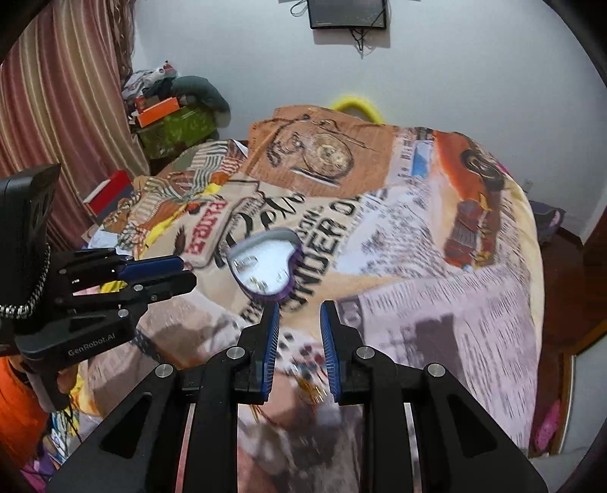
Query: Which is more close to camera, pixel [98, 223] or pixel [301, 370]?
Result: Pixel [301, 370].
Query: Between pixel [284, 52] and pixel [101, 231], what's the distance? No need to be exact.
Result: 133 centimetres.
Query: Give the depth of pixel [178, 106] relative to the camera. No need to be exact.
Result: 114 centimetres.
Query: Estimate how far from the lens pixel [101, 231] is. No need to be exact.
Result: 67 centimetres.
